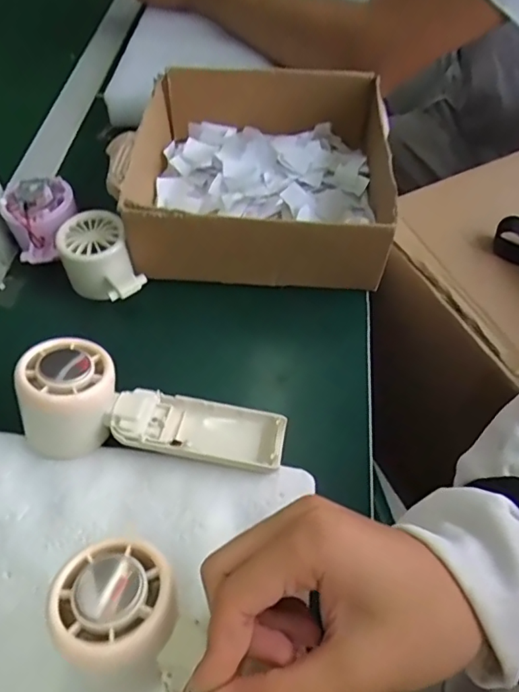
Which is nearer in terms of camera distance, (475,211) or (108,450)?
(108,450)

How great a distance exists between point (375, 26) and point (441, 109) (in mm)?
151

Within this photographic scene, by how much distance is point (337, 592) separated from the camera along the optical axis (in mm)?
207

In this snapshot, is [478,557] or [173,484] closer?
[478,557]

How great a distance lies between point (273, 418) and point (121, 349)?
17.6cm

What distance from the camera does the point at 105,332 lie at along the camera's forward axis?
44.3 centimetres

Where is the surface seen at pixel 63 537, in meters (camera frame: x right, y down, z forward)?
(-0.115, 0.112, 0.308)

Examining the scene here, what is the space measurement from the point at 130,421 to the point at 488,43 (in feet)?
1.804

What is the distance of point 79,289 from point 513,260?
0.369 metres

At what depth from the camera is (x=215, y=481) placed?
32.2 centimetres

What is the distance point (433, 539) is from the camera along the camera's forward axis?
0.779ft

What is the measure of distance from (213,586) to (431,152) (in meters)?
0.730

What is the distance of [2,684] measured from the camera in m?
0.264

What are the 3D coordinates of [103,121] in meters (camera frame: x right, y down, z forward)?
(-0.156, -0.225, 0.526)

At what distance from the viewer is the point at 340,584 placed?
0.678 ft

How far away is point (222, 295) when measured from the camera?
43.8cm

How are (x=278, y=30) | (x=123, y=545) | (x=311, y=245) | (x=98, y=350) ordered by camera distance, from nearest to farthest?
(x=123, y=545), (x=98, y=350), (x=311, y=245), (x=278, y=30)

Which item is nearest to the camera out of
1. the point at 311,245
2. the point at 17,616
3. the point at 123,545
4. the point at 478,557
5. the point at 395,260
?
the point at 478,557

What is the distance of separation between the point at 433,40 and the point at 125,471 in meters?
0.652

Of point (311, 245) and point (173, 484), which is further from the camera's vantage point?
point (311, 245)

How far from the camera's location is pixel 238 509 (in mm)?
315

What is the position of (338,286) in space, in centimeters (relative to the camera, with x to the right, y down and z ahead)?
(6.4, -4.8, 42.3)

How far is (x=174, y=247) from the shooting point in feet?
1.299
